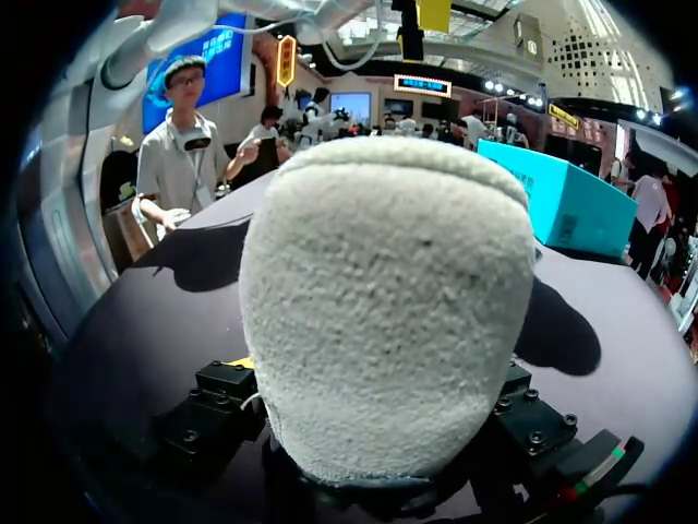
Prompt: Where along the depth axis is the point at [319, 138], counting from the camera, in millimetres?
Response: 2789 mm

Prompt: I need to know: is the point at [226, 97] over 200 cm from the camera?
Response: No

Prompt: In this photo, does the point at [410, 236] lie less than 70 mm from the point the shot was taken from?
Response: Yes

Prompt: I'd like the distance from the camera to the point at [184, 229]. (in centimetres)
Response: 31.1 cm

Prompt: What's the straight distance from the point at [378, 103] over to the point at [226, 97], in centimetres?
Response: 481.6 cm

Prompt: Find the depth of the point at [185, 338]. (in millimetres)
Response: 134 mm

